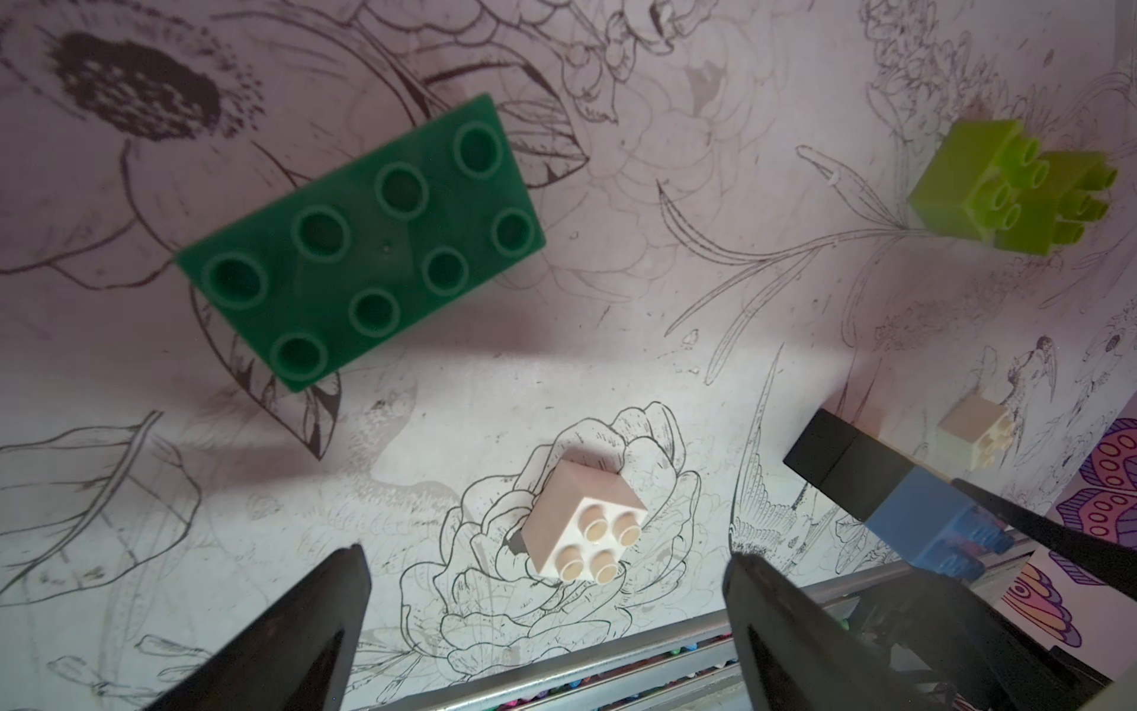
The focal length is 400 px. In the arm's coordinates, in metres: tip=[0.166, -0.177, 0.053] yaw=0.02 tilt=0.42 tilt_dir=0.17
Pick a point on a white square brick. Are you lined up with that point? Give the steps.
White square brick: pixel (580, 524)
Where the gripper would land: (496, 458)
Offset right in the image: about 0.022 m
Offset up in the image: about -0.016 m
Image right, in the arm's axes = (cos(yaw), sin(yaw)) = (cos(0.02), sin(0.02)) = (1.000, 0.020)
Image up, in the arm's axes = (-sin(yaw), cos(yaw)) = (-0.020, 1.000)
Move = offset right * image right + offset up * image up = 0.022 * (1.000, 0.020) + (-0.016) * (-0.020, 1.000) = (0.022, -0.016) m
Target = tip + move = (0.166, -0.177) + (0.022, -0.016) = (0.188, -0.193) m
Length of the move = sqrt(0.022^2 + (-0.016)^2) = 0.027 m
Lined up (within 0.02 m)? 0.027 >= 0.02, so no
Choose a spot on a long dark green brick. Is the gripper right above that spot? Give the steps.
Long dark green brick: pixel (362, 243)
Where the gripper would land: (496, 458)
Offset right in the image: about -0.029 m
Offset up in the image: about 0.072 m
Image right, in the arm's axes = (cos(yaw), sin(yaw)) = (cos(0.02), sin(0.02)) = (1.000, 0.020)
Image up, in the arm's axes = (-sin(yaw), cos(yaw)) = (-0.020, 1.000)
Move = offset right * image right + offset up * image up = -0.029 * (1.000, 0.020) + 0.072 * (-0.020, 1.000) = (-0.030, 0.071) m
Target = tip + move = (0.166, -0.177) + (-0.030, 0.071) = (0.136, -0.106) m
Length of the move = sqrt((-0.030)^2 + 0.071^2) = 0.077 m
Lined up (within 0.02 m)? 0.077 >= 0.02, so no
